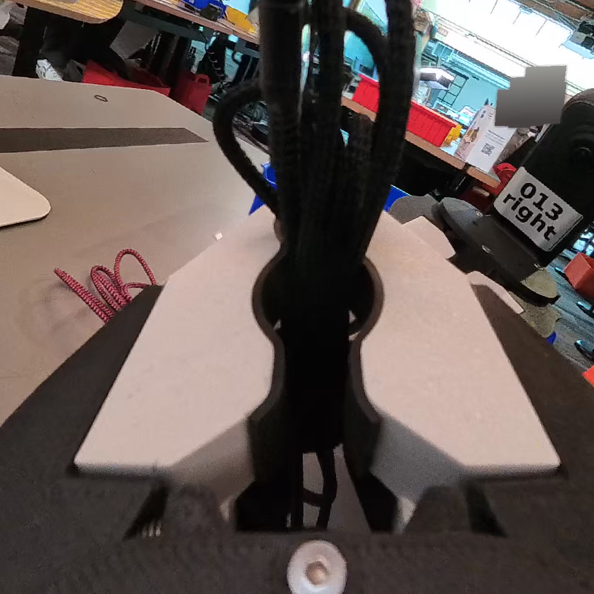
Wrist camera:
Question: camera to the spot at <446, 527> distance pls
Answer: ~59 millimetres.

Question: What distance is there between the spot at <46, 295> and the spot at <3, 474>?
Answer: ~279 millimetres.

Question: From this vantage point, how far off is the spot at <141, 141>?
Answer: ~621 millimetres.

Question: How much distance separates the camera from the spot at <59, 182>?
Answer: ~440 millimetres.

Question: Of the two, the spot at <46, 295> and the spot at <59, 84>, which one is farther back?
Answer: The spot at <59, 84>.

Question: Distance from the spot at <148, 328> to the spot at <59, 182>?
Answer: ~417 millimetres.

